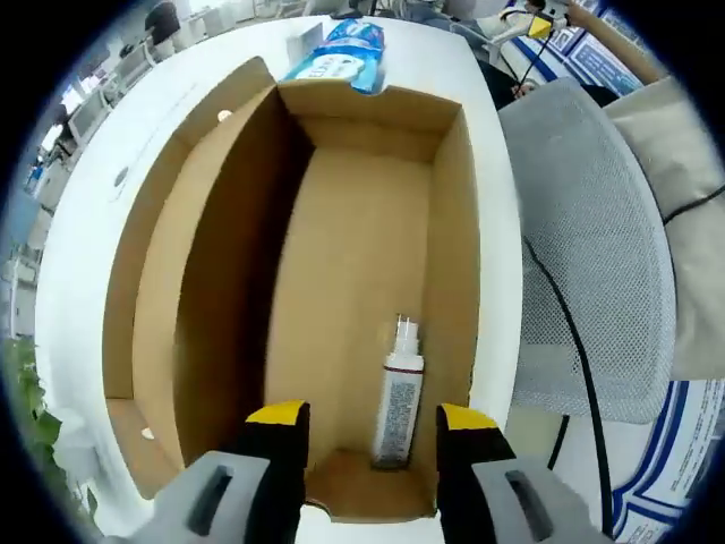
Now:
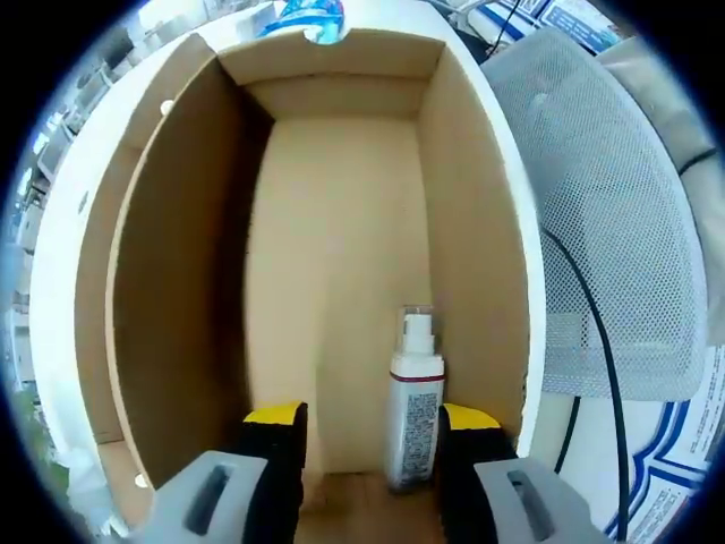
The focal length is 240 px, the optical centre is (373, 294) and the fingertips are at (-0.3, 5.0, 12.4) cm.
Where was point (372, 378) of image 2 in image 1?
[368, 368]
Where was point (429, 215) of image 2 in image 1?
[429, 245]
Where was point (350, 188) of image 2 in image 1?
[371, 217]
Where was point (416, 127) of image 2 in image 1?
[430, 171]
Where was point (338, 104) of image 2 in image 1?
[369, 143]
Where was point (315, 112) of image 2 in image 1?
[350, 146]
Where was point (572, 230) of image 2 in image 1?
[561, 266]
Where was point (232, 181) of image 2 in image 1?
[276, 195]
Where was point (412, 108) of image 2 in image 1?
[429, 155]
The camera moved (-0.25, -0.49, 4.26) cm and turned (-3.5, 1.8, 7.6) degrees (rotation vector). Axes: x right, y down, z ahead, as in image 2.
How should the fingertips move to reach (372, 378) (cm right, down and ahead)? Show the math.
Match in image 1: (368, 368)
Lens distortion: small
Corrected for the turn = (368, 368) rotated by (3.5, -1.8, -7.6) degrees = (369, 353)
Shift in y = 353 - 378 = -25 px
Pixels from centre = 353 - 294 = 59 px
Depth = (focal length · move down - pixels from centre · move ahead) / shift = (240 · (-0.49) - 59 · 4.26) / (-25) = (-117.6 - 251.34) / (-25) = -368.94 / (-25) = 14.8 cm
Right of the camera ≈ -0.1 cm
Down from the camera ≈ 5.4 cm
From the fingertips = (right, down, depth) - fingertips = (-0.1, 5.4, 14.8) - (-0.3, 5.0, 12.4) = (0.2, 0.4, 2.4) cm
If I closed now, would that point be between the fingertips? no
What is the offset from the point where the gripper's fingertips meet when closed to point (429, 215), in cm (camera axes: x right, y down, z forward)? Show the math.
Match in image 1: (429, 245)
Lens distortion: too large to triangulate
Estimated depth ≈ 15.4 cm
Right of the camera ≈ 3.8 cm
Down from the camera ≈ -5.4 cm
From the fingertips = (right, down, depth) - fingertips = (3.8, -5.4, 15.4) - (-0.3, 5.0, 12.4) = (4.1, -10.4, 3.0) cm
If I closed now, would that point be between the fingertips? no
